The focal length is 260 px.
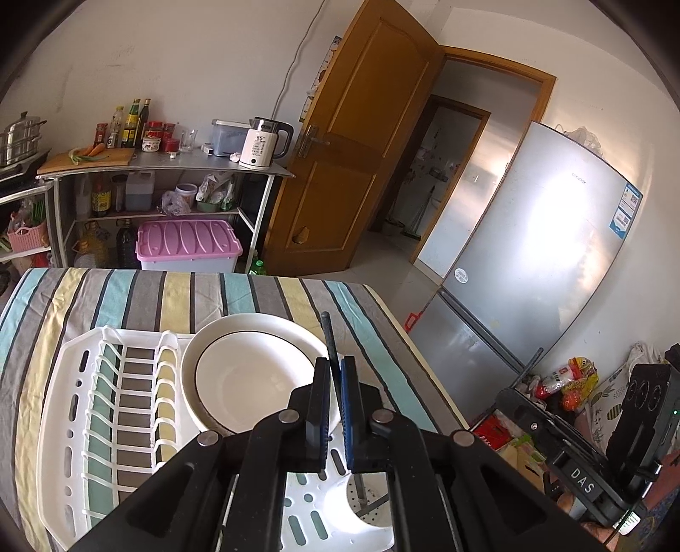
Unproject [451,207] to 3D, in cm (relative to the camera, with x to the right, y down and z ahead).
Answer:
(122.4, -96.6, 250.4)

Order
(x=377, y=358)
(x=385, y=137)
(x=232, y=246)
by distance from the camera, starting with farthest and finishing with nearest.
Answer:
(x=385, y=137) > (x=232, y=246) > (x=377, y=358)

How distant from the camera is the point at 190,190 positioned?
3.962 ft

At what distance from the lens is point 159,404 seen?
0.207 m

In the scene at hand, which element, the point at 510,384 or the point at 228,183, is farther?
the point at 228,183

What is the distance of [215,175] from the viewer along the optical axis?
1.111m

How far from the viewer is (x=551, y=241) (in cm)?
61.7

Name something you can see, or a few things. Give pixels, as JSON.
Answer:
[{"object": "dish rack", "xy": [72, 425]}]

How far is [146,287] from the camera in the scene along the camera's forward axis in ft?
1.070

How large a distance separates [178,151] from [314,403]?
138.7 cm

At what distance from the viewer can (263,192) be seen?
3.799 ft

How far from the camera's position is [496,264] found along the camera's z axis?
780 millimetres

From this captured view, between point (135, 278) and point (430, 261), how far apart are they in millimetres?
2882

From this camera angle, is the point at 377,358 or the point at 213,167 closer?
the point at 377,358

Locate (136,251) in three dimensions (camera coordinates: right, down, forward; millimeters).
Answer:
(-907, -209, 914)

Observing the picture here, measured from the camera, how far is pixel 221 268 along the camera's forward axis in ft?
3.907

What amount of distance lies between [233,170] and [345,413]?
1.122 meters

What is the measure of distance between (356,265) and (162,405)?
7.147 ft
